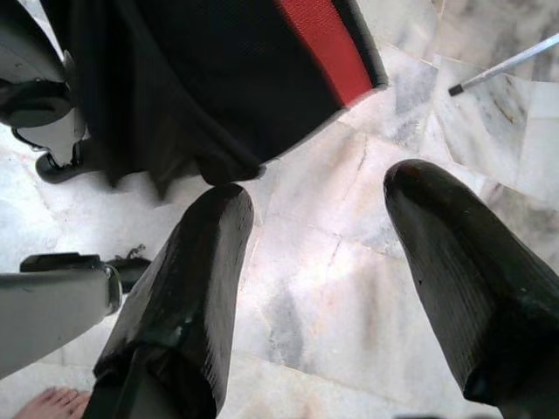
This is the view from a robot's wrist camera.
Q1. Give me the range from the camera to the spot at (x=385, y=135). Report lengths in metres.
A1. 0.911 metres

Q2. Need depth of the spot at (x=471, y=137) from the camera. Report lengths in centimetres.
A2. 96.4 centimetres

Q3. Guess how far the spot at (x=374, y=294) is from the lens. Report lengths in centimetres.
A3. 85.6 centimetres

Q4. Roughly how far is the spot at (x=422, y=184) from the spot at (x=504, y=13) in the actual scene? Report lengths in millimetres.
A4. 1280 millimetres

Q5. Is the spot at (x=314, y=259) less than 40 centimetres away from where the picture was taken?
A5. no

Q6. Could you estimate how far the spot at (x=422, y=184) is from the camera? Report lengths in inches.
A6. 3.3 inches

